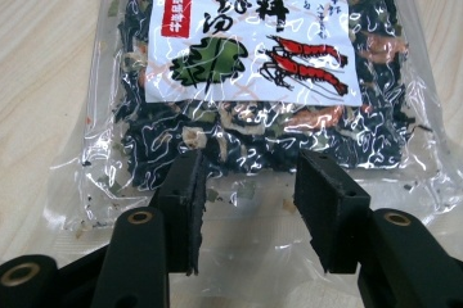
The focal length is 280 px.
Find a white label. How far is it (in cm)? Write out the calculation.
Position in the image: (256, 44)
Edge pixels: (148, 53), (354, 53)
Size in the image = 354 − 148 = 206 px
Actual size ≈ 10.2 cm
Distance = focal length × actual size ÷ size in the image = 280 × 10.2 ÷ 206 = 13.9 cm
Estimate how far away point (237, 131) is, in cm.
12.4
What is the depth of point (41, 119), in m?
0.138
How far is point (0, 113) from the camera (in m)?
0.139
